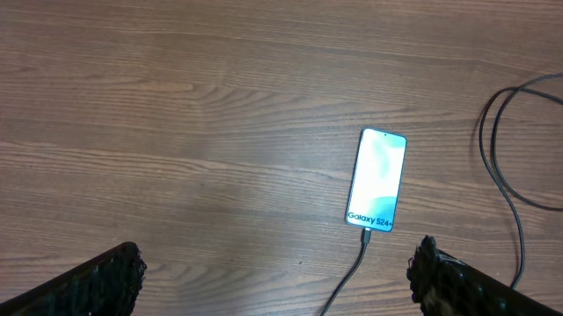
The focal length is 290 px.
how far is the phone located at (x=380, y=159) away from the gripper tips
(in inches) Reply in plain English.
The fingertips are 15.6 inches from the phone located at (x=380, y=159).
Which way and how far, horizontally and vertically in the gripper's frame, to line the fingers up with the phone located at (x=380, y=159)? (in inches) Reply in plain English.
The in-plane displacement from the gripper axis to the phone located at (x=380, y=159) amounts to 6.2 inches right and 5.1 inches down.
